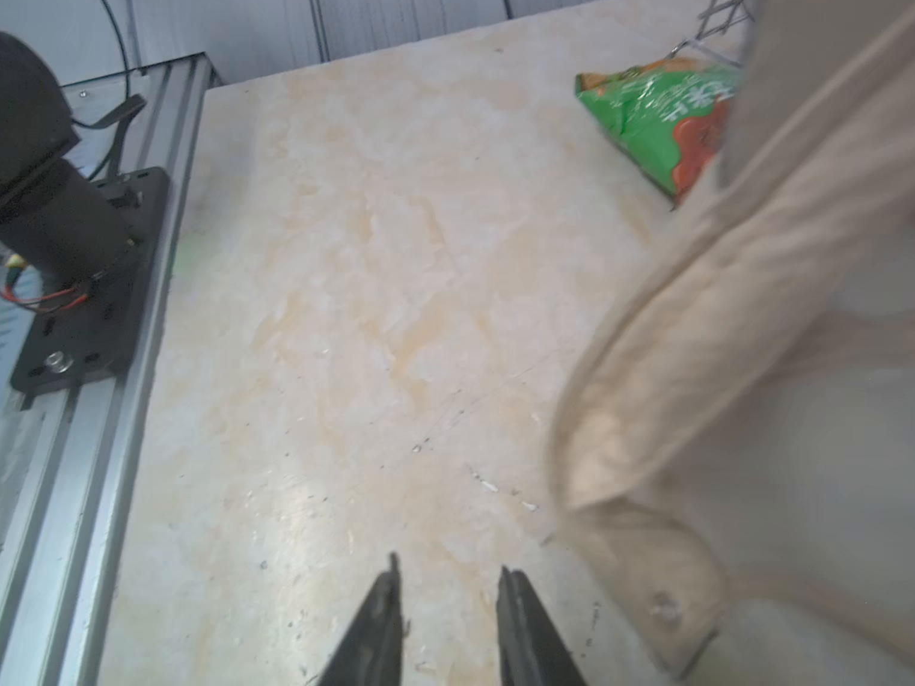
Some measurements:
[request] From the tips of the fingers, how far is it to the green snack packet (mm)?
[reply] 296
